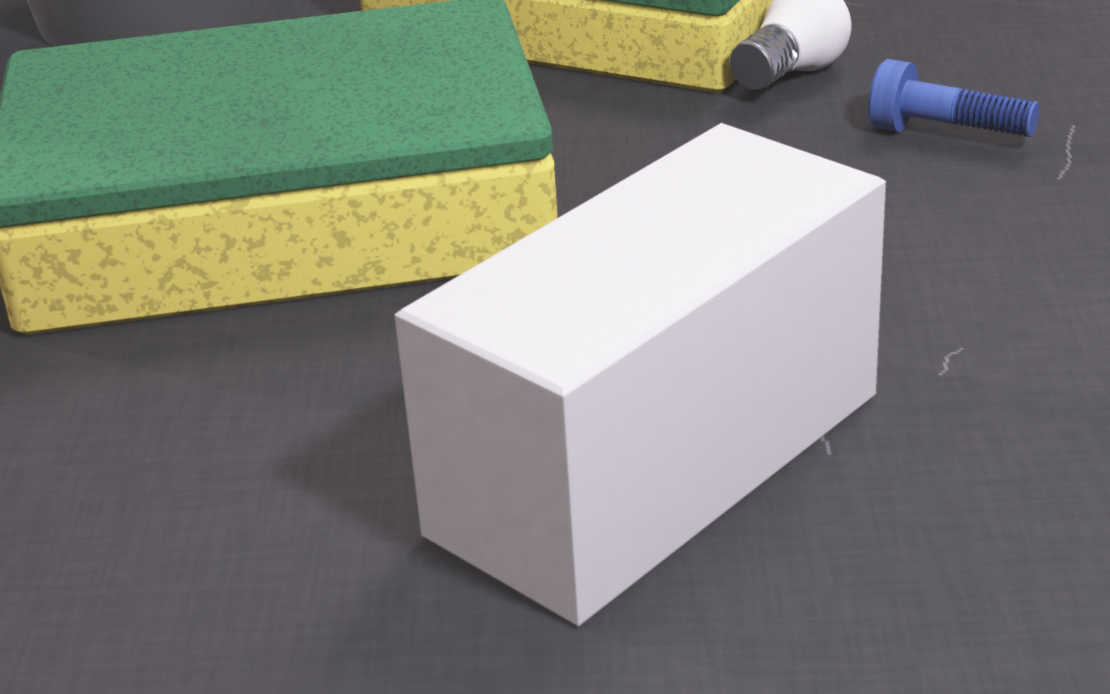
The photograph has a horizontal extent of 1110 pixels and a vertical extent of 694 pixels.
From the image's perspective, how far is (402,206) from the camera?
35.7cm

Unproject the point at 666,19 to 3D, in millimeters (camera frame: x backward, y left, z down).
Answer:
(-426, -25, -75)

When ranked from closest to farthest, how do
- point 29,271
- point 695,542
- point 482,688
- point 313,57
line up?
point 482,688, point 695,542, point 29,271, point 313,57

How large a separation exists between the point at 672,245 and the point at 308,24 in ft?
0.474

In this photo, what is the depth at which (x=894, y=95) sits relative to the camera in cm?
40.1

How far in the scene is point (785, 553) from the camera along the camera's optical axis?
29.4cm

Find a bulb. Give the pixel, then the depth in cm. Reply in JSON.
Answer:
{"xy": [792, 41], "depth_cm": 42.2}

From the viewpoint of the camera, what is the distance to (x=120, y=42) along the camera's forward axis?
1.314 feet

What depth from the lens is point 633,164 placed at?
40.5 centimetres

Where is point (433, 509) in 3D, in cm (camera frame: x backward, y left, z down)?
(-29.5, 1.9, 2.6)

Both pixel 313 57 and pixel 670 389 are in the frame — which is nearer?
pixel 670 389

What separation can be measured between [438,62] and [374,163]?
0.041 meters

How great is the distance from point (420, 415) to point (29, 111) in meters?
0.135

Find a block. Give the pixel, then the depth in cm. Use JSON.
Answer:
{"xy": [642, 363], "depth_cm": 27.0}

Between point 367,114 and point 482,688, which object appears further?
point 367,114

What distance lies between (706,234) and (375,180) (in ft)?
0.283

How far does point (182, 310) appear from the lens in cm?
36.1

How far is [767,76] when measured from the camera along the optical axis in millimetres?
418

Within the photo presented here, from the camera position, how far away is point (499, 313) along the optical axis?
27.5 cm
